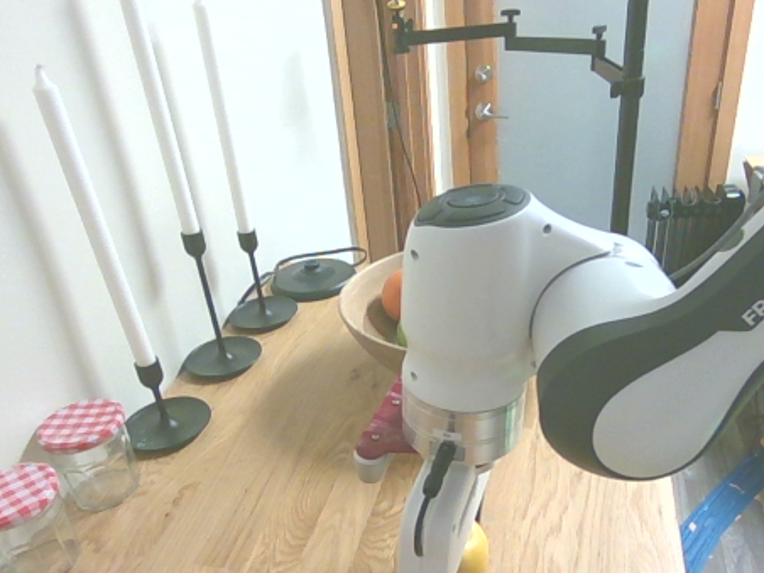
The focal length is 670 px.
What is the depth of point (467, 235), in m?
0.377
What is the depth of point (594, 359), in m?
0.327
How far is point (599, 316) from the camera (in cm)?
34.9
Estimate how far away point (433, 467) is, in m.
0.429
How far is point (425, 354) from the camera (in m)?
0.421
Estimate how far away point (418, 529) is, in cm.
40.4
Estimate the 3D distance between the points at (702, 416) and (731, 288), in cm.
6.4
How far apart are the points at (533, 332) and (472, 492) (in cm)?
13.7
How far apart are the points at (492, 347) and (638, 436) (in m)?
0.109
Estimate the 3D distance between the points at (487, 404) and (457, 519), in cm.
7.6
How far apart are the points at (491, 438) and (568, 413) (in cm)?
11.2
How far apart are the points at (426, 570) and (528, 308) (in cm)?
17.9
